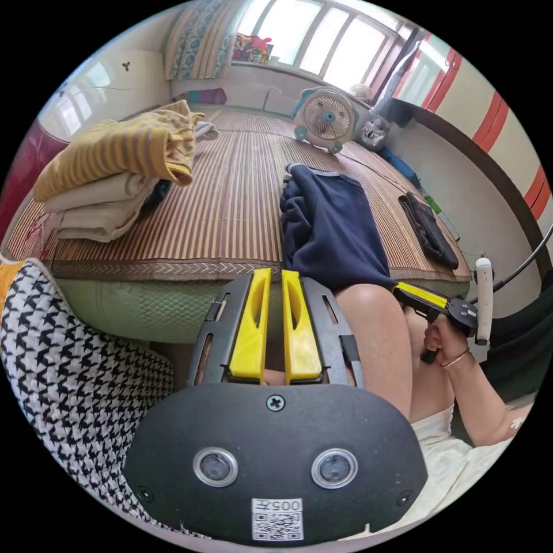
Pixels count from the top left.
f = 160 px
real distance the spot at pixel (218, 243) to the spot at pixel (138, 269) (cm): 13.8
the spot at pixel (277, 221) depth from viewpoint (cm): 30.7
the spot at pixel (284, 165) z distance from camera (cm): 42.3
